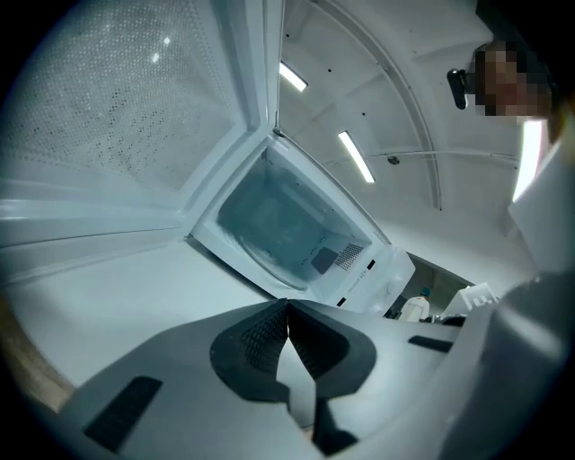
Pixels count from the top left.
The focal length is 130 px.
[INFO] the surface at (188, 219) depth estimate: 16.7 centimetres.
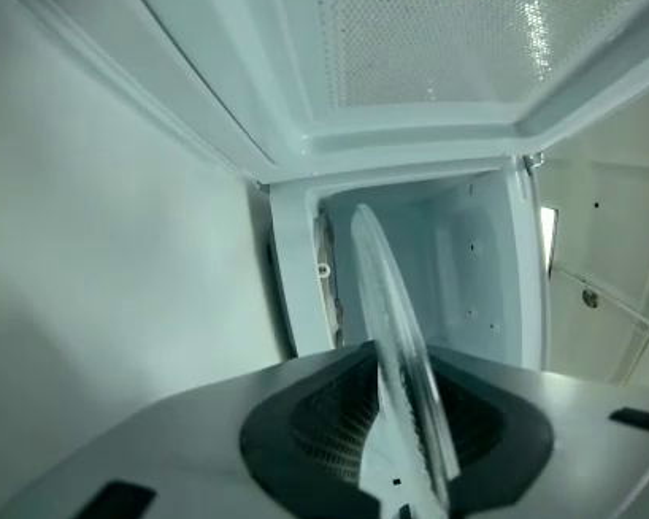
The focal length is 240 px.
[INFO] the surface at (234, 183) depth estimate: 17.3 centimetres.
